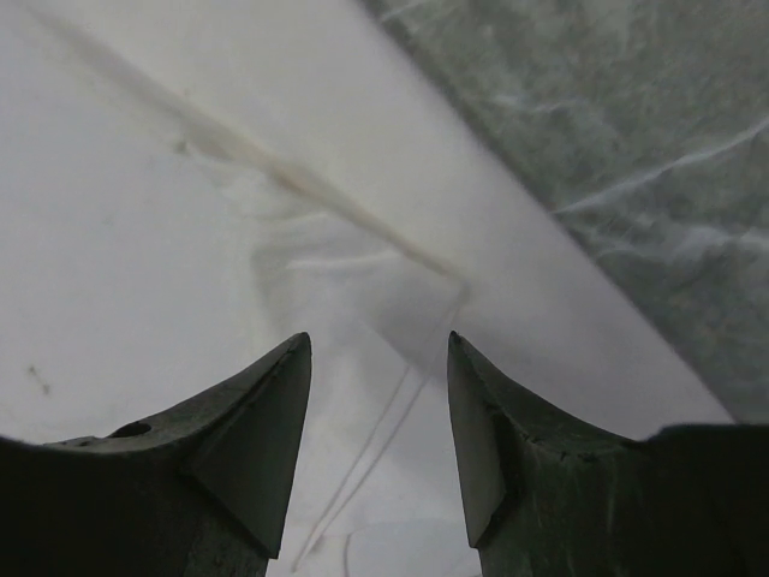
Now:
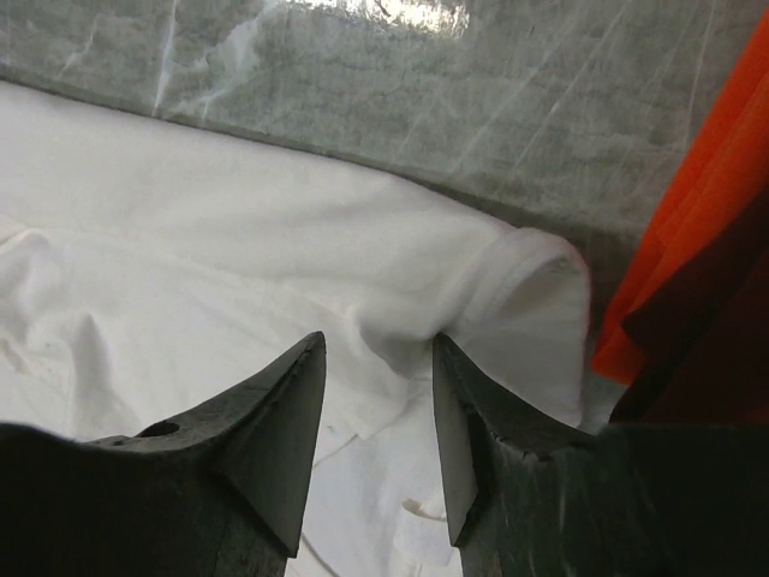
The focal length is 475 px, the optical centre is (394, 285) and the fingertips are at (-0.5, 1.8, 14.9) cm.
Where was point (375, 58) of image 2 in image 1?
out of view
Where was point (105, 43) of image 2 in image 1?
[563, 124]
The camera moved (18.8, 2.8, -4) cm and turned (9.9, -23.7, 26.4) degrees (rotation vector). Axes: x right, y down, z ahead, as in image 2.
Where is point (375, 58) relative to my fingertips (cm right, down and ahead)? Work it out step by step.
Same point in image 1: out of view, so can't triangulate
Estimated depth ≈ 13.5 cm
Right of the camera = (x − centre x) × depth ÷ focal length = (375 − 394) × 13.5 ÷ 475 = -0.5 cm
Down from the camera = (y − centre y) × depth ÷ focal length = (58 − 285) × 13.5 ÷ 475 = -6.5 cm
From the fingertips = (right, down, depth) − fingertips = (-0.5, -6.5, 13.5) − (-0.5, 1.8, 14.9) = (0.0, -8.3, -1.4) cm
Between the fingers? no
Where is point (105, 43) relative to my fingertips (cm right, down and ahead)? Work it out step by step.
Same point in image 1: (563, 124)
Lens distortion: small
With the camera's turn undone = (563, 124) rotated by (-9.9, 23.7, -26.4) degrees = (713, 68)
Disparity in x = 713 − 105 = 608 px
Pixels from centre = 713 − 394 = 319 px
Depth = (focal length × move right − pixels from centre × move ahead) ÷ disparity = (475 × 18.8 − 319 × (-4)) ÷ 608 = (8930 − (-1276)) ÷ 608 = 10206 ÷ 608 = 16.8 cm
Right of the camera ≈ -10.4 cm
Down from the camera ≈ -8.7 cm
From the fingertips = (right, down, depth) − fingertips = (-10.4, -8.7, 16.8) − (-0.5, 1.8, 14.9) = (-9.9, -10.5, 1.9) cm
Between the fingers? no
